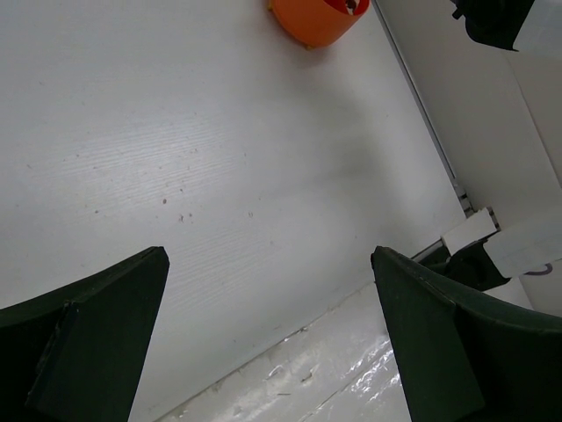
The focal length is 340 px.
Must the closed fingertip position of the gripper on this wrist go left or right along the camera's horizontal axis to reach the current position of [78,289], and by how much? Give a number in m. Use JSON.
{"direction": "left", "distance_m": 0.051}

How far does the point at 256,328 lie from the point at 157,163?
223 mm

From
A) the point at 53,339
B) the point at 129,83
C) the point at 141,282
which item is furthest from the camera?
the point at 129,83

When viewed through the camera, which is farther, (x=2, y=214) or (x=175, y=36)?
(x=175, y=36)

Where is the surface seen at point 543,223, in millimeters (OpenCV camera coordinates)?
(302, 9, 394)

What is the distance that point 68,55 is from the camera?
1.215ft

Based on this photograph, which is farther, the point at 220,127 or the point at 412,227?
the point at 412,227

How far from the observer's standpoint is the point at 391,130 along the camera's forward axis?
639 mm

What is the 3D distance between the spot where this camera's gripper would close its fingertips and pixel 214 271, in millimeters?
262

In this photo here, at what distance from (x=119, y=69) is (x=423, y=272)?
41.6cm

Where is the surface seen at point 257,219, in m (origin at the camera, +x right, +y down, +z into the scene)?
(-0.033, 0.004, 0.443)

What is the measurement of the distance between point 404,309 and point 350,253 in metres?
0.401

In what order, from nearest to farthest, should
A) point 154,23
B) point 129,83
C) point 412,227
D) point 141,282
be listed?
1. point 141,282
2. point 129,83
3. point 154,23
4. point 412,227

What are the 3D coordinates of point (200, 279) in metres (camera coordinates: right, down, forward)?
(-0.093, 0.071, 0.386)

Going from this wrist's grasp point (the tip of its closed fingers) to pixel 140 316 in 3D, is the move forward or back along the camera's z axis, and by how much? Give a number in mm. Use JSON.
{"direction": "back", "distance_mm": 28}

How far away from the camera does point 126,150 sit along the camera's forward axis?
0.379 m

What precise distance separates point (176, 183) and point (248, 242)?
111 millimetres

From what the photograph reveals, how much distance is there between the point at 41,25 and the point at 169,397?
411 millimetres

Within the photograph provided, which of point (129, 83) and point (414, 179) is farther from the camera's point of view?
point (414, 179)

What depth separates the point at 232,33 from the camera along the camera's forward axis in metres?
0.498

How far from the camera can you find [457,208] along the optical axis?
0.689 m

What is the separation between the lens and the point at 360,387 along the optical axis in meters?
0.455

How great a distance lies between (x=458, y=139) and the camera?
0.743 metres

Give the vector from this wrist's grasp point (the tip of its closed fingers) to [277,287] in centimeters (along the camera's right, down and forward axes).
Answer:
(-0.2, 7.3, 28.3)

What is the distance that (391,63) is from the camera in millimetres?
698

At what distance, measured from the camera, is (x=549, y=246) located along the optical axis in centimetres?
39.3

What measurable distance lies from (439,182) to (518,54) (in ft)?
0.869
